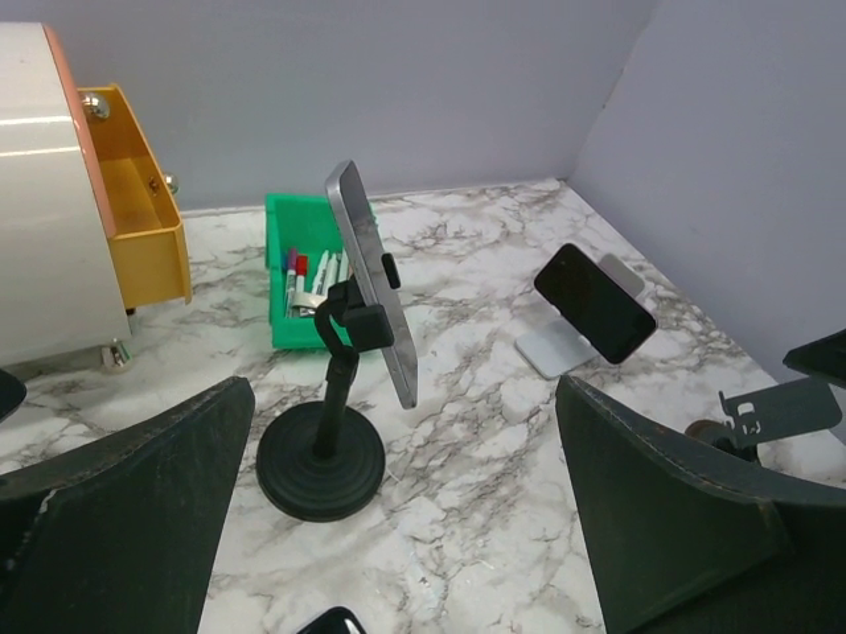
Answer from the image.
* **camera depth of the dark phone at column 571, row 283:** 61.1 cm.
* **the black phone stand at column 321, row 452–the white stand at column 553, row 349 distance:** 32.3 cm.
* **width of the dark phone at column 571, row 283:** 6.7 cm.
